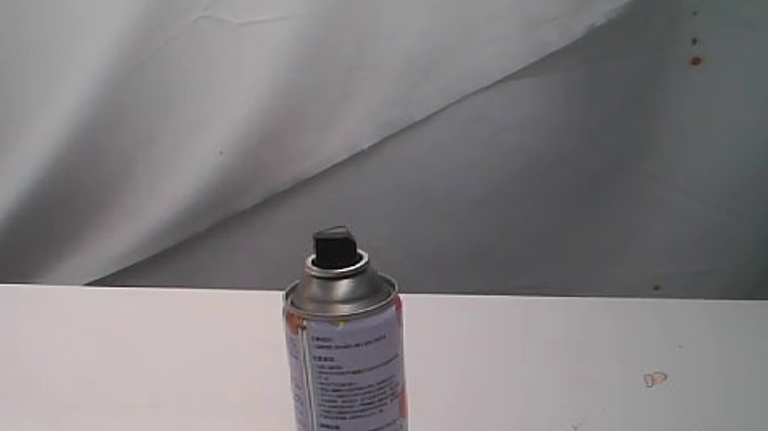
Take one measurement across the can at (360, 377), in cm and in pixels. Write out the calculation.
Actual span ≈ 5.7 cm
Endpoints: (293, 381), (404, 375)
Apparent span = √((404 − 293)² + (381 − 375)²) = 111 px
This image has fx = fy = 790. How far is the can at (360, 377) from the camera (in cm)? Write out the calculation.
Depth = focal length × actual span / apparent span = 790 × 5.7 / 111 = 40.6 cm
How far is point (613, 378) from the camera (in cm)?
54.4
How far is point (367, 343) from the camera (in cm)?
38.4
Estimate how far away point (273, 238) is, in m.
1.036
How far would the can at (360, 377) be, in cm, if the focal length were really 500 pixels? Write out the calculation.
Depth = focal length × actual span / apparent span = 500 × 5.7 / 111 = 25.7 cm
